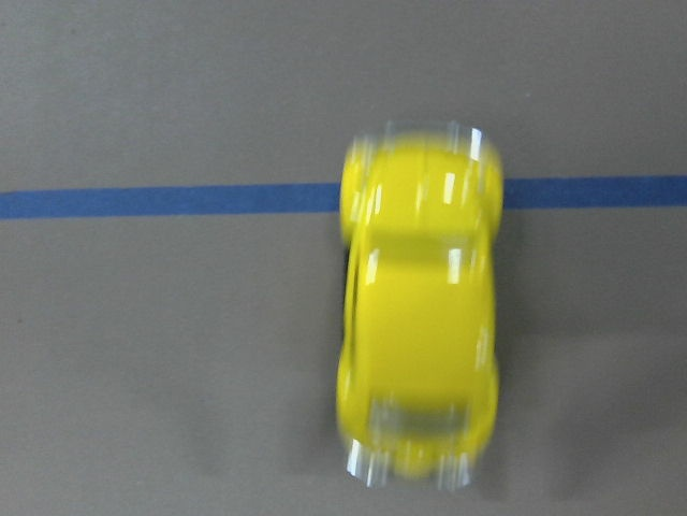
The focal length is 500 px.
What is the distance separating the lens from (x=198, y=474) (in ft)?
0.56

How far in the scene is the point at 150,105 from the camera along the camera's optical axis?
0.18 metres

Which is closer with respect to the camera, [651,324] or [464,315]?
[464,315]

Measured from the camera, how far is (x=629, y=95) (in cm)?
16.7

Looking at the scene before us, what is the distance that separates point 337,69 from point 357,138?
0.084ft

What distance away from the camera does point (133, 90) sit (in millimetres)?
180

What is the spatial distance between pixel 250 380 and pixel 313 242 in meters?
0.05

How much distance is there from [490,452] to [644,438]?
5.0 centimetres

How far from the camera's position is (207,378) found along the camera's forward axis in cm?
17.3

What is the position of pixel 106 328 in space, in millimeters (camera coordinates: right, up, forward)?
(-84, -24, 177)

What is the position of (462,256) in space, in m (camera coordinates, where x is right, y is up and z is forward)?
(0.031, 0.001, 0.129)

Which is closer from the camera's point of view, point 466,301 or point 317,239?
point 466,301

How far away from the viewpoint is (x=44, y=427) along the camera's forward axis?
0.18 metres

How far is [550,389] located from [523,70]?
0.11 metres

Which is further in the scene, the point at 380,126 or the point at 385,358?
the point at 380,126

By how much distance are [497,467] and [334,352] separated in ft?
0.22

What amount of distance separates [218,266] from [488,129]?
0.10 meters

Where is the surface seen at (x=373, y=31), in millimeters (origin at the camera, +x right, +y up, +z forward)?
(10, 80, 174)

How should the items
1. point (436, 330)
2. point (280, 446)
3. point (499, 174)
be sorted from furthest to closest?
point (280, 446)
point (499, 174)
point (436, 330)

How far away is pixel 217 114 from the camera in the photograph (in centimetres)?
17.7

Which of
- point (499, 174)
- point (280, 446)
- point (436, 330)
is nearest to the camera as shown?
point (436, 330)

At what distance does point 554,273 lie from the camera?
0.17 metres

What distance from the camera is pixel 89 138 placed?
180 millimetres
